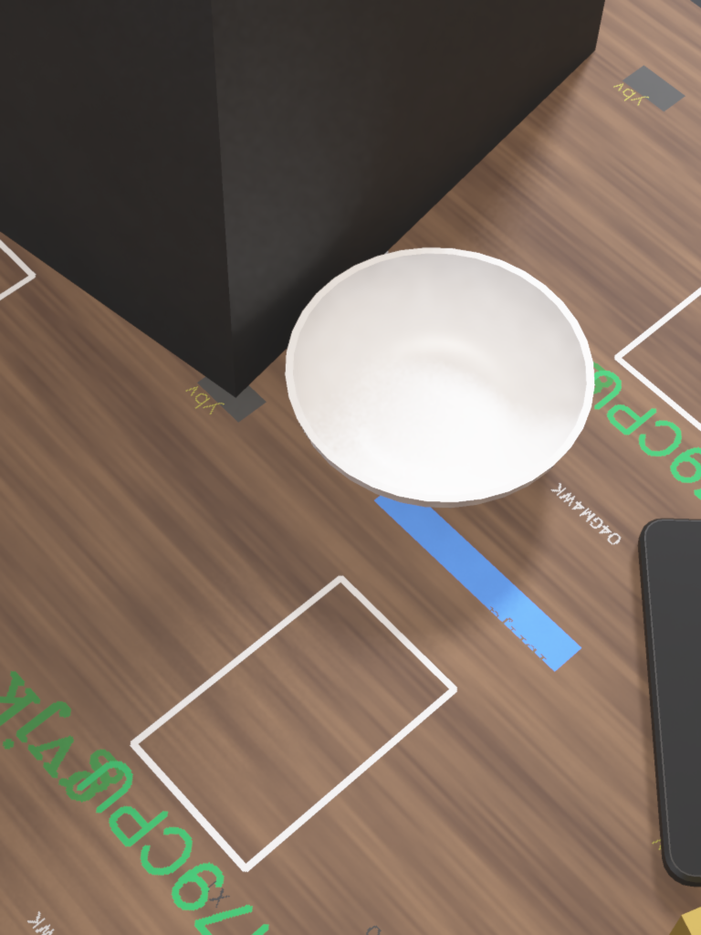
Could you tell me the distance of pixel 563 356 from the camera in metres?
0.686

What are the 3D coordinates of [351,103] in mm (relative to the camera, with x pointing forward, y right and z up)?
(630, 1, 135)

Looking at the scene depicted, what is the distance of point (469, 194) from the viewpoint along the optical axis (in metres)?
0.757

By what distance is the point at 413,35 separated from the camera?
2.095ft

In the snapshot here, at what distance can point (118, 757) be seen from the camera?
0.614 m

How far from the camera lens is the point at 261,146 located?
0.592 m

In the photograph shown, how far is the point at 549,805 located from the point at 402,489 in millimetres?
128

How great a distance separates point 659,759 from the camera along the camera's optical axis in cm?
61.0

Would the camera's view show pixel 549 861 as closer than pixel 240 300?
Yes

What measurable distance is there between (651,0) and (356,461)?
309 mm

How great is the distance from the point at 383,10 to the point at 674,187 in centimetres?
20.8

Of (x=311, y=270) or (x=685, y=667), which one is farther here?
(x=311, y=270)

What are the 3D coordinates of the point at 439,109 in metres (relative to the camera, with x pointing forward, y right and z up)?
(0.698, 0.037, 0.148)

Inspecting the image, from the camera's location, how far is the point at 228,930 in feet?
1.908

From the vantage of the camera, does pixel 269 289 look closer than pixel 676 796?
No

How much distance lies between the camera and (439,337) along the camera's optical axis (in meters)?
0.709

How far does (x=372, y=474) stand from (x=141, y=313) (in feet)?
0.399
